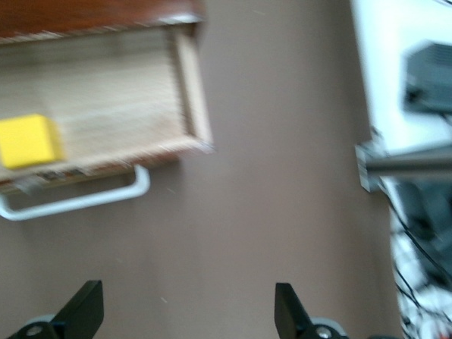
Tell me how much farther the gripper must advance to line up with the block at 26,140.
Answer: 15.4 cm
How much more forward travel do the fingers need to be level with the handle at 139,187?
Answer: 19.1 cm
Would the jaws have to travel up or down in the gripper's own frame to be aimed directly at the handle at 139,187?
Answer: up
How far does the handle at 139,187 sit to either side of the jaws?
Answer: left by 7.3 cm
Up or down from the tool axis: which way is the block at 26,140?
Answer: up
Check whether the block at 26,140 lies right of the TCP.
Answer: nope
